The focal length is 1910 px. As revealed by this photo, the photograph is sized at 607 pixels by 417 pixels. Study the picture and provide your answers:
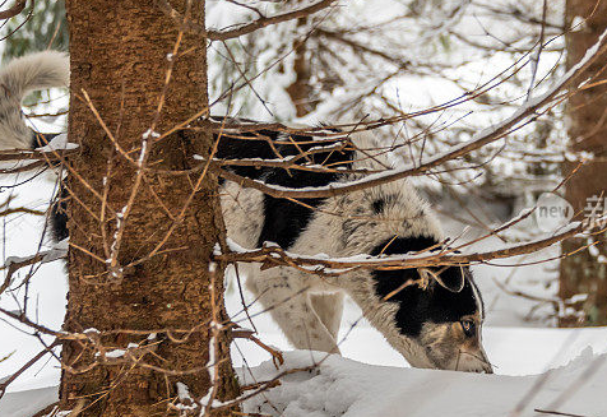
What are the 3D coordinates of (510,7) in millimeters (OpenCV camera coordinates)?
(1691, -1644, 15615)

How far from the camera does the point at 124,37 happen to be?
5326mm

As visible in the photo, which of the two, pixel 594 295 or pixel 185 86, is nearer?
pixel 185 86

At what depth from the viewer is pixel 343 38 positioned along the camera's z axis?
16939mm

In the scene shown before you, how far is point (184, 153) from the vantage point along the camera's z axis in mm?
5431

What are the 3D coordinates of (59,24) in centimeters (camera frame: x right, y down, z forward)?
(-213, -160, 1671)

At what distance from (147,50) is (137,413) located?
1.01 m

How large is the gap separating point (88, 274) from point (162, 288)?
0.71 feet

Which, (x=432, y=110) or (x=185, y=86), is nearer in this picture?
(x=432, y=110)

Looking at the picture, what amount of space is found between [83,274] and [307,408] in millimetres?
1456

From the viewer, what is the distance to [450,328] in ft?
30.3

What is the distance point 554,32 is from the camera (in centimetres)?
1807

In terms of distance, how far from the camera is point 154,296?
17.6 feet

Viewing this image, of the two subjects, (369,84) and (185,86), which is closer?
(185,86)

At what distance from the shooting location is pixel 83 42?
5.42m

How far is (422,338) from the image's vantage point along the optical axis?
9396 millimetres

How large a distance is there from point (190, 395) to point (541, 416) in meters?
1.04

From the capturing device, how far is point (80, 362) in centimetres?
549

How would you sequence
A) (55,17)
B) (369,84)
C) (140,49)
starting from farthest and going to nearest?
(55,17) > (369,84) > (140,49)

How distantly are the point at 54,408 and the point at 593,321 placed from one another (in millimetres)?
9404

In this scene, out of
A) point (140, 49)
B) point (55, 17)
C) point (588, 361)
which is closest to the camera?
point (140, 49)

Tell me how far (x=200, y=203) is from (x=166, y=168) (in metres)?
0.20

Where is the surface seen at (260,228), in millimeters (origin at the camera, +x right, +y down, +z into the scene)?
(-228, 109, 10219)
